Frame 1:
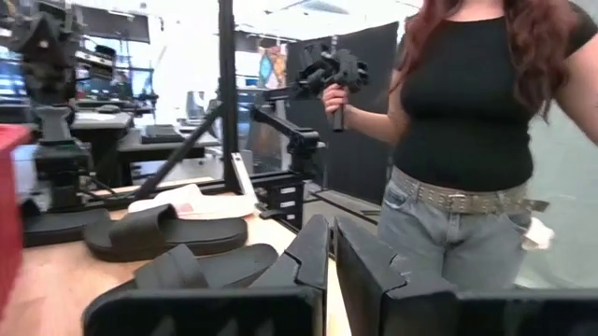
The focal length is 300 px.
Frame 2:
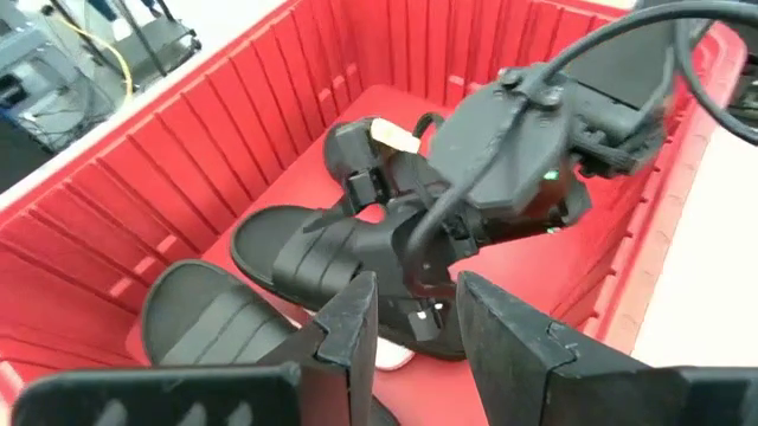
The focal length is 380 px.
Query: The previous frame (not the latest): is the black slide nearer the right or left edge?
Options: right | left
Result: left
